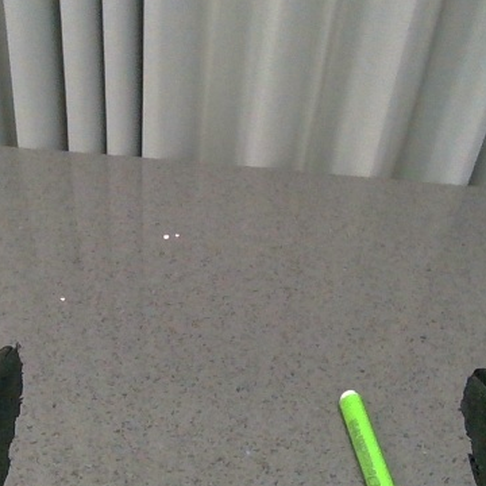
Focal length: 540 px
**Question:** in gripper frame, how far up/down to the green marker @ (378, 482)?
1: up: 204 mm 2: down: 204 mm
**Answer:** 2: down: 204 mm

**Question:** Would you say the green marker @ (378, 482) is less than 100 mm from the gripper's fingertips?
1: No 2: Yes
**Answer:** 1: No

